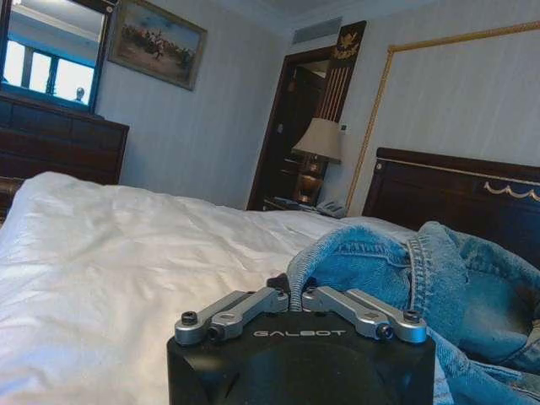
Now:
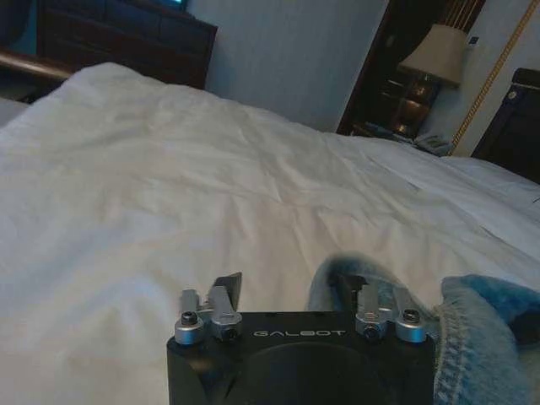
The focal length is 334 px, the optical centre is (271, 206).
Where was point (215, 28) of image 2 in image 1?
[127, 127]
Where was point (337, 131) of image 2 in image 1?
[248, 206]
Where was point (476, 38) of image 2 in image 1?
[344, 126]
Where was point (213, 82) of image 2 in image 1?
[128, 176]
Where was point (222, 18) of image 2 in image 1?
[131, 116]
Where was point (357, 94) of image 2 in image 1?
[260, 172]
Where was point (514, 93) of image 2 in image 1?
[379, 165]
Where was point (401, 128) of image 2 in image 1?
[303, 199]
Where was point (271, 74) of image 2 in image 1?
[181, 162]
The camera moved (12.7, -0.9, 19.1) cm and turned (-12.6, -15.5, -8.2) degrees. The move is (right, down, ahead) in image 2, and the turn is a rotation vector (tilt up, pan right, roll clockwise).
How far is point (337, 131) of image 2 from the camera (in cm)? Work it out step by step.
Match in image 1: (248, 206)
Lens distortion: small
Without the rotation = (248, 206) rotated by (12.6, 15.5, 8.2) degrees = (346, 134)
Disparity in x = 346 - 337 = 9 px, too small to triangulate
Estimated depth ≈ 359.5 cm
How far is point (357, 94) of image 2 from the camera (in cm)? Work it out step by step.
Match in image 1: (260, 172)
Lens distortion: small
Without the rotation = (260, 172) rotated by (12.6, 15.5, 8.2) degrees = (365, 98)
Disparity in x = 365 - 357 = 8 px, too small to triangulate
Estimated depth ≈ 339.9 cm
